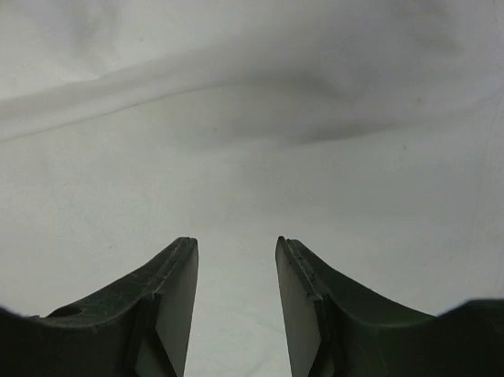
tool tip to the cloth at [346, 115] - 9.1 centimetres
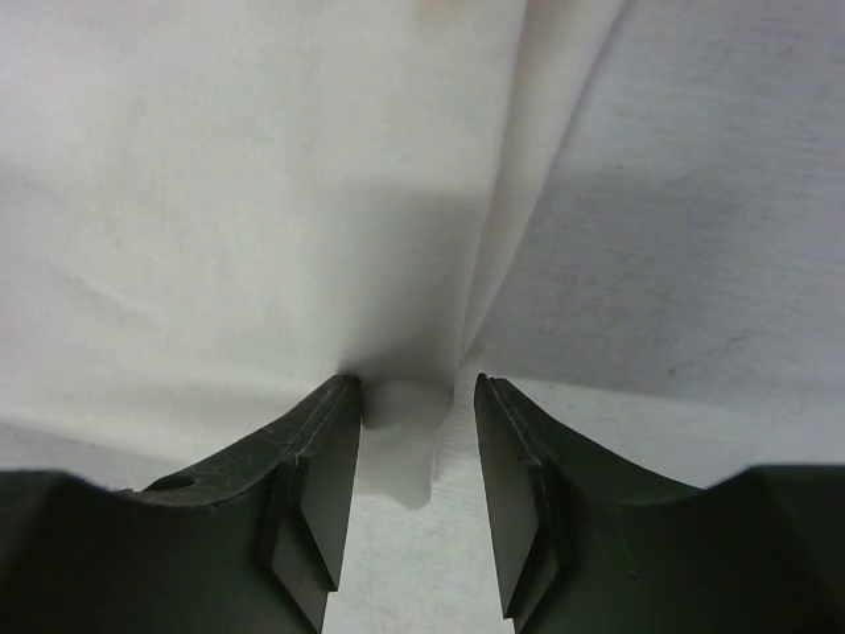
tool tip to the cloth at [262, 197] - 6.4 centimetres
